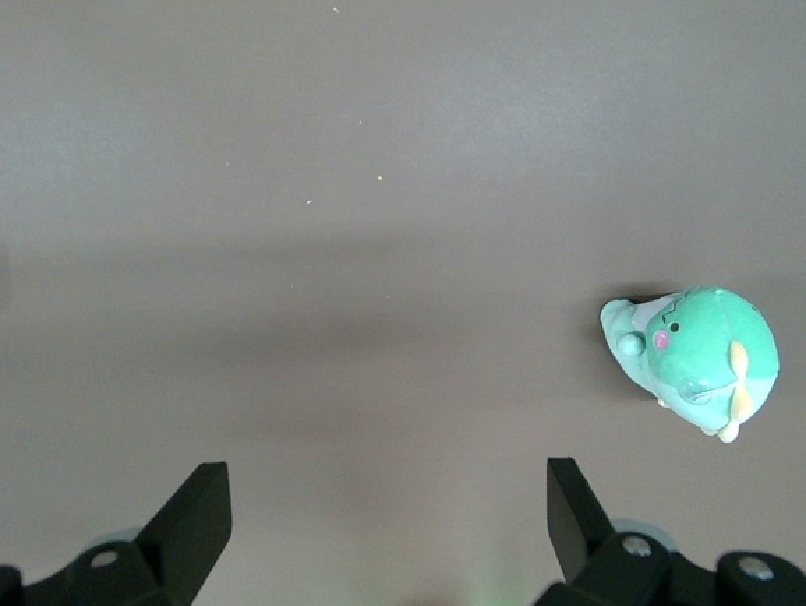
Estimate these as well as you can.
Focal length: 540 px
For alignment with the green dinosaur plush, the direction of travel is right.
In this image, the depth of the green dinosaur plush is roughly 44 centimeters.
